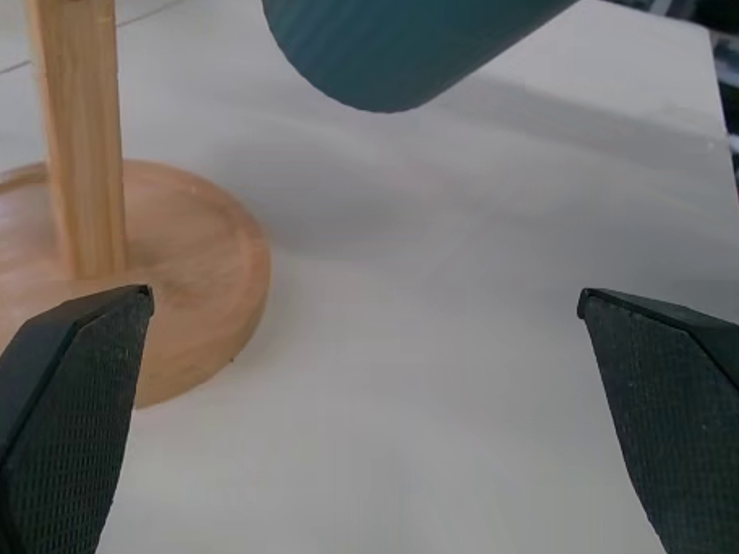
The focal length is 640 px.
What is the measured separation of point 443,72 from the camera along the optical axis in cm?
20.1

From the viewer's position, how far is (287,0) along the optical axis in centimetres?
19.9

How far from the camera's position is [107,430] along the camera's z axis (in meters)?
0.08

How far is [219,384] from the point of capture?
214 mm

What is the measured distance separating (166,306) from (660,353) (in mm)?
173

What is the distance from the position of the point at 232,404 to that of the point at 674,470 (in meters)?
0.15

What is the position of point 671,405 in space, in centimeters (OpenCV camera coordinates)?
(3.7, 1.6, 8.3)

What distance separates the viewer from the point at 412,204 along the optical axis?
31.3 cm

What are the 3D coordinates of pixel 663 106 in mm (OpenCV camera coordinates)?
(214, -125, 477)

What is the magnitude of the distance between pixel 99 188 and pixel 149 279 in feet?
0.14

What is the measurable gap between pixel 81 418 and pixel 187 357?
5.38 inches

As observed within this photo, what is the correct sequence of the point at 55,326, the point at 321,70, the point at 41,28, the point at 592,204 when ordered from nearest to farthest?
the point at 55,326 → the point at 41,28 → the point at 321,70 → the point at 592,204

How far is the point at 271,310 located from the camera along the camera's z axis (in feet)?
0.80

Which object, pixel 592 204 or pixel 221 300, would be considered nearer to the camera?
pixel 221 300

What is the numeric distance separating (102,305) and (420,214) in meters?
0.23

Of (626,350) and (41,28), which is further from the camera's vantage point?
(41,28)

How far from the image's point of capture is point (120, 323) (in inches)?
3.46

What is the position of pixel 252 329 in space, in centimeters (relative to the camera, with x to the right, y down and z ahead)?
(-4.3, 1.9, 22.9)

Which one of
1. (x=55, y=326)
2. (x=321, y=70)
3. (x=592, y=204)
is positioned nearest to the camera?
(x=55, y=326)

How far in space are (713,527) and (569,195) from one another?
0.29 metres

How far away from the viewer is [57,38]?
164 millimetres

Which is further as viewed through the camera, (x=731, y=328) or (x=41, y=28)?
(x=41, y=28)

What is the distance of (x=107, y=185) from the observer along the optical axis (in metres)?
0.20
